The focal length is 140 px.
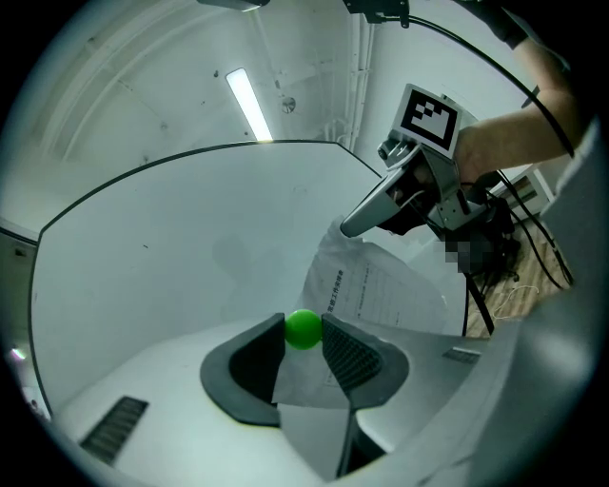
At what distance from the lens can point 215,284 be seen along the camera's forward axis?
167 mm

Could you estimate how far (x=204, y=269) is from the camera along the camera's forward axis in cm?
17.2

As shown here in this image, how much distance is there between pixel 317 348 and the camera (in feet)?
0.525

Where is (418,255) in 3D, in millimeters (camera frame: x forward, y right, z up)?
(353, 331, -39)

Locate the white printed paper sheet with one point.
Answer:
[376, 290]

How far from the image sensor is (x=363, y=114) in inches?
80.03

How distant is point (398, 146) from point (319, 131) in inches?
130.67

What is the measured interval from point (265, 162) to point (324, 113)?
2838 mm

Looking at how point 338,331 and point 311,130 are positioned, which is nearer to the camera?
point 338,331

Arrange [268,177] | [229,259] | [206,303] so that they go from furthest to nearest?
[268,177] > [229,259] > [206,303]

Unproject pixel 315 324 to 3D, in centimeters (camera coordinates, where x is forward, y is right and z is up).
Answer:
(10.3, 0.9, -6.5)

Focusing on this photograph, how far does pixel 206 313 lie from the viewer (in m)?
0.145

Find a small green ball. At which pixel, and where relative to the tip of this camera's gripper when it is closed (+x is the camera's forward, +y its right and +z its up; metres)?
(303, 330), offset (-0.009, -0.009, -0.015)

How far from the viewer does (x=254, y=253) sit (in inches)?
8.20

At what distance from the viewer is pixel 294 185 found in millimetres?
325

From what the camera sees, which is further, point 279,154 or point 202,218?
point 279,154

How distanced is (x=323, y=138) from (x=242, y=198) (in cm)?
325.8

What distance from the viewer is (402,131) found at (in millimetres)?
97

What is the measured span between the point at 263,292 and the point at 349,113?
289.9cm
